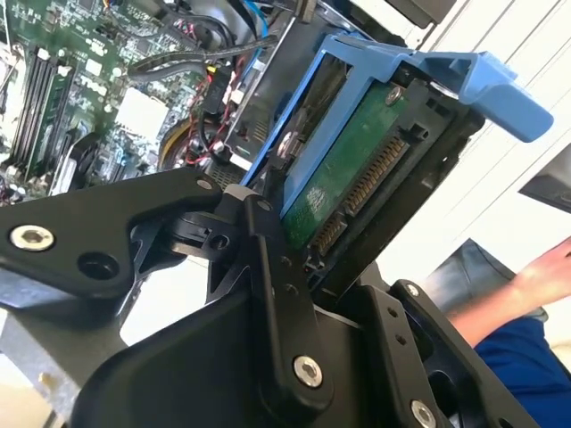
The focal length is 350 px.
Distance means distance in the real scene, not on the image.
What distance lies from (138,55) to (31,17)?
0.333ft

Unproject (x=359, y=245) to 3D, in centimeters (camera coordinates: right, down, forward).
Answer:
(2.2, 1.0, 10.4)

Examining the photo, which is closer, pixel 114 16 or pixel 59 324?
pixel 59 324

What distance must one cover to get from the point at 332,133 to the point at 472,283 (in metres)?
0.774

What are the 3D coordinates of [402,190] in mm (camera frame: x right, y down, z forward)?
(32, -6, 95)

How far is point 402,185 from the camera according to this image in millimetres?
95

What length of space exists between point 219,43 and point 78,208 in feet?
1.065

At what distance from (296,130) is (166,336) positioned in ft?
0.397

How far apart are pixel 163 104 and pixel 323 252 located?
1.066 feet

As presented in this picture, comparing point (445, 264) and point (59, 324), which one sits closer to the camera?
point (59, 324)

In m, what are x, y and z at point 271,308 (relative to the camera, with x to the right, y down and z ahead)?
(-0.003, 0.020, 0.075)

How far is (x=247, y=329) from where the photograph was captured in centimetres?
7.6

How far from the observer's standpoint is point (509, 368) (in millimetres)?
695

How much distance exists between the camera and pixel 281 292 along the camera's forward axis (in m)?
0.080

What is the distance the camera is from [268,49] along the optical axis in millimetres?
260

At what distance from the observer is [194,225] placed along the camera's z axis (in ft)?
0.340

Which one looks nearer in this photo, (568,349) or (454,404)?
(454,404)

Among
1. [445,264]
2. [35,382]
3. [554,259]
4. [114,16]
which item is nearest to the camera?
[35,382]

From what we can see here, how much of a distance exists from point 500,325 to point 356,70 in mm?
768

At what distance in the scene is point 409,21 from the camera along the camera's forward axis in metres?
0.208

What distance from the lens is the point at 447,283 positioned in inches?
29.82

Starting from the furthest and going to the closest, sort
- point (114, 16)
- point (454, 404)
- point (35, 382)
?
point (114, 16) → point (454, 404) → point (35, 382)

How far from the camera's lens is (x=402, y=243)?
50.1cm
